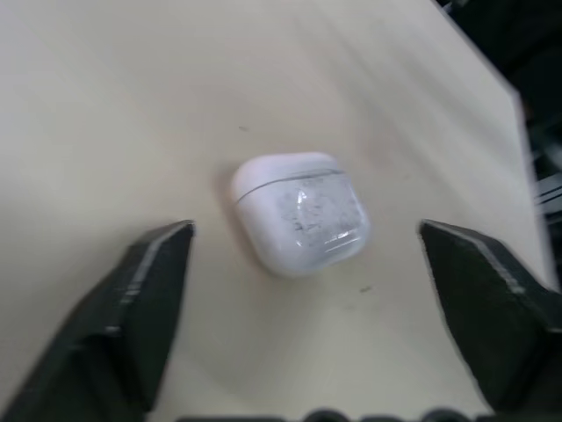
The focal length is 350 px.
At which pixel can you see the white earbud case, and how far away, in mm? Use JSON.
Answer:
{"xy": [299, 213], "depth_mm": 114}

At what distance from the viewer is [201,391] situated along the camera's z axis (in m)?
0.082

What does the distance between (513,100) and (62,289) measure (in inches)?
20.69

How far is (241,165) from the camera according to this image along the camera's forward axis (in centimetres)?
13.1

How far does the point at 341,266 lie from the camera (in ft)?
0.432

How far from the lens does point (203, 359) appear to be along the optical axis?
0.283ft

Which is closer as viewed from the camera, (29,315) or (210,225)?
(29,315)

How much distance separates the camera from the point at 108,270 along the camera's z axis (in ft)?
0.278

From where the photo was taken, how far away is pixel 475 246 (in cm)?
7.7

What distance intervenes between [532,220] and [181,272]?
11.60 inches

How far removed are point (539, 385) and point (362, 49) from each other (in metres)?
0.242

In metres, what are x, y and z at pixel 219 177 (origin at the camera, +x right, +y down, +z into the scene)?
(-0.022, -0.012, 0.123)

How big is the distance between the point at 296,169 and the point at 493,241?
65 millimetres

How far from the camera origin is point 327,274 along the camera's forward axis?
0.127 m

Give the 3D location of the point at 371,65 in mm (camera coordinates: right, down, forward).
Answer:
(64, -105, 248)

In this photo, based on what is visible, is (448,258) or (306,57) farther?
(306,57)

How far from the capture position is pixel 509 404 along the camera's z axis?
0.067 m

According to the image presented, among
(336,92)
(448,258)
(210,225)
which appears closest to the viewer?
(448,258)
